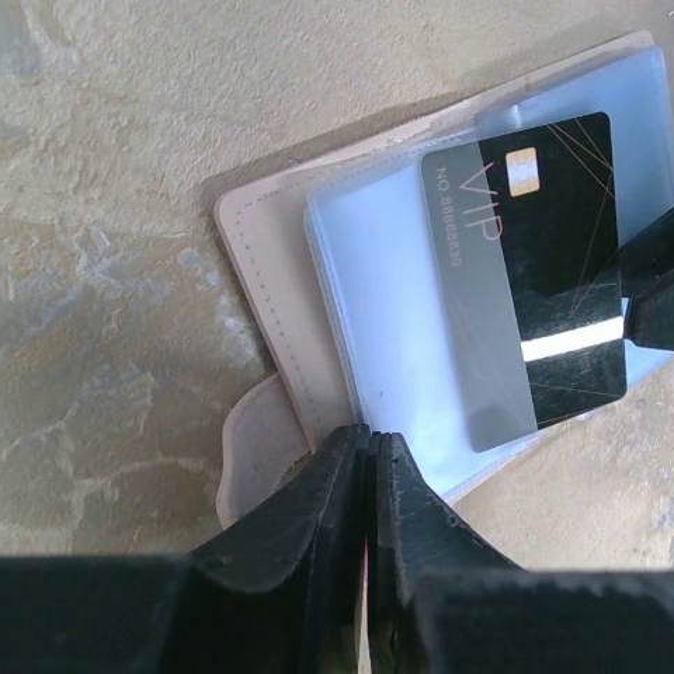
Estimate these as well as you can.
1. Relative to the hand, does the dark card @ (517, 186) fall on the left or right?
right
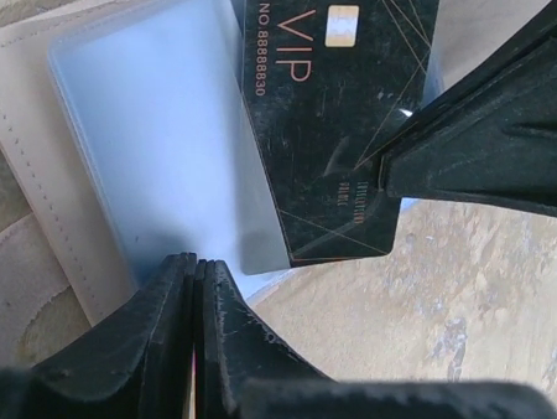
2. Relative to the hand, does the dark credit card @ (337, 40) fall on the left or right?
right
